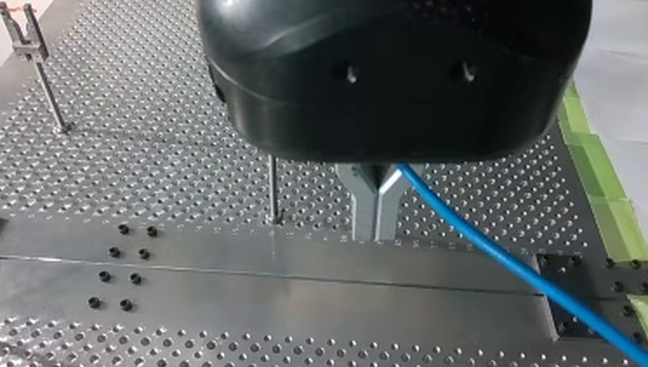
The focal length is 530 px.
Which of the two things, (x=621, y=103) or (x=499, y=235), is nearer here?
(x=499, y=235)

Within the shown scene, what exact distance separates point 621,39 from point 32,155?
933 mm

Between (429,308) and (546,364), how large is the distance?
0.383 feet

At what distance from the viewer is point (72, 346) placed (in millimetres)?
481

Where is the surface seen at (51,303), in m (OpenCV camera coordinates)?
(-0.261, 0.115, 0.510)

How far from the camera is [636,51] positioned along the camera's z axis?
0.892m

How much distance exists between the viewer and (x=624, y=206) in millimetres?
639

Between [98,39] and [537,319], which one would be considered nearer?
[537,319]

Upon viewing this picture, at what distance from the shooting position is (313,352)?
1.602ft

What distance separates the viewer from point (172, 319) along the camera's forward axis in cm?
50.5

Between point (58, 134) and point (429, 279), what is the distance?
1.599 ft

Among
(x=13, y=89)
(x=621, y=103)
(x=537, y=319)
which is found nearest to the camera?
(x=537, y=319)

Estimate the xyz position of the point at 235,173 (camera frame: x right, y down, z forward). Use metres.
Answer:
(-0.108, -0.013, 0.643)

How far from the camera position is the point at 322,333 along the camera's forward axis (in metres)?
0.502

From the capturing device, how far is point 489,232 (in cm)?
59.9

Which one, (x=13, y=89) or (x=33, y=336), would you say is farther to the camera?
(x=13, y=89)

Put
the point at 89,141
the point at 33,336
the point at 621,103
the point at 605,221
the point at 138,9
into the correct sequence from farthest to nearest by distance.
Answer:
the point at 138,9 > the point at 621,103 > the point at 89,141 > the point at 605,221 > the point at 33,336

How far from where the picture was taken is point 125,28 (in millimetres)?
847

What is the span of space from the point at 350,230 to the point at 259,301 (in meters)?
0.131

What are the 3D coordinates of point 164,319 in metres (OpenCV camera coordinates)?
(-0.152, 0.129, 0.504)

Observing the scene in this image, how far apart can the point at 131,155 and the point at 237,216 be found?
6.54 inches

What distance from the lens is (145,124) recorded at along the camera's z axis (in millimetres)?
694

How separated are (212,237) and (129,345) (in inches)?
5.46
